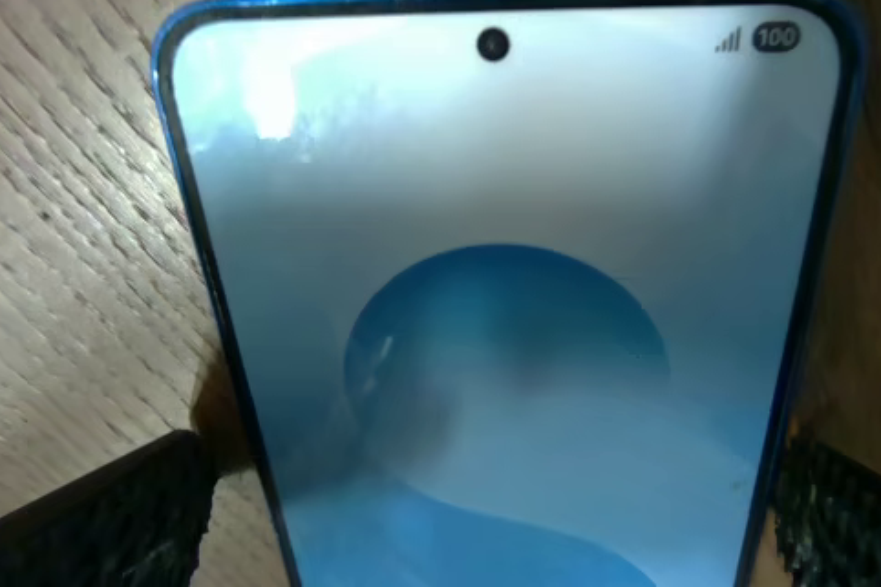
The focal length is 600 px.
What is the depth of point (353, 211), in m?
0.071
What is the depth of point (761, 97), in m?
0.065
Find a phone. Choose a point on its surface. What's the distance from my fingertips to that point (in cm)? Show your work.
Where the fingertips would meet: at (494, 469), depth ≈ 9.5 cm
Phone: at (509, 176), depth ≈ 6.9 cm
Ahead = object depth - fingertip depth = 6.9 - 9.5 = -2.6 cm
Right of the fingertips ≈ 0.2 cm
Down from the fingertips ≈ -4.3 cm
Total distance = sqrt(ahead^2 + right^2 + down^2) = sqrt((-2.6)^2 + 0.2^2 + (-4.3)^2) = 5.0 cm
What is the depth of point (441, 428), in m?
0.085
